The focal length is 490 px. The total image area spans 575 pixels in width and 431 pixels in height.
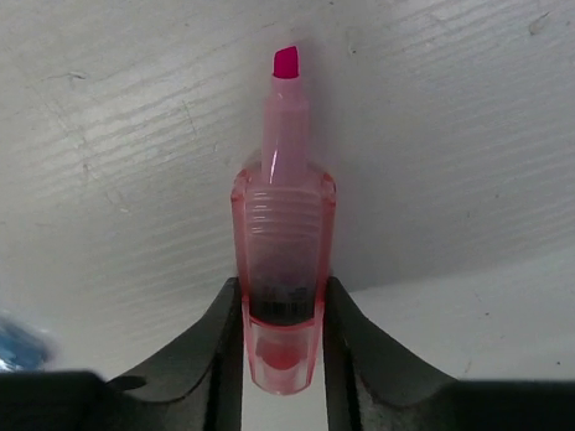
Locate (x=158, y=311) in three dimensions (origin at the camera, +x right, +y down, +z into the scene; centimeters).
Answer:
(-4.3, 3.2, 16.0)

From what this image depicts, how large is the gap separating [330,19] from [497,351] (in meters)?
0.123

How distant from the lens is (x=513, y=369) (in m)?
0.169

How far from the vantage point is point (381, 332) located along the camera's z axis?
0.105 meters

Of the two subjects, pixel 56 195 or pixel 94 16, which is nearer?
pixel 94 16

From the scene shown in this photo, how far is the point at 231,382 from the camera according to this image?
99 millimetres

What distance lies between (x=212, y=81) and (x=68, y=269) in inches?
3.10

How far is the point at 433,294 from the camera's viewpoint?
15.0 centimetres

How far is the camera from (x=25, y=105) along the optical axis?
0.120 m

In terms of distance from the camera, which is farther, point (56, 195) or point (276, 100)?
point (56, 195)

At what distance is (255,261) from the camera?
5.02 inches

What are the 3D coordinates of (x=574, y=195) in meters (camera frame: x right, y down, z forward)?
(0.076, -0.005, 0.127)

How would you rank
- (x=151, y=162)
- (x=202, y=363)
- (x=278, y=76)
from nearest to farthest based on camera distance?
(x=202, y=363) < (x=278, y=76) < (x=151, y=162)

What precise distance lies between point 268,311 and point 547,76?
9.0 centimetres

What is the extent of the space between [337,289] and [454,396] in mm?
99

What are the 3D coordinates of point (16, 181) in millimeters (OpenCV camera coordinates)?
(-74, -9, 133)

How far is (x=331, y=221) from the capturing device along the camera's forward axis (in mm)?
129

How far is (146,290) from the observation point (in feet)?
0.506

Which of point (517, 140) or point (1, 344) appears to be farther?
point (1, 344)

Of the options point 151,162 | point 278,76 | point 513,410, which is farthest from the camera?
point 151,162

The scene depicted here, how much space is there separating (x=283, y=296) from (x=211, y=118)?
1.99 inches

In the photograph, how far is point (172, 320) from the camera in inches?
6.36

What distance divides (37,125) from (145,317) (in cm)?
7.1
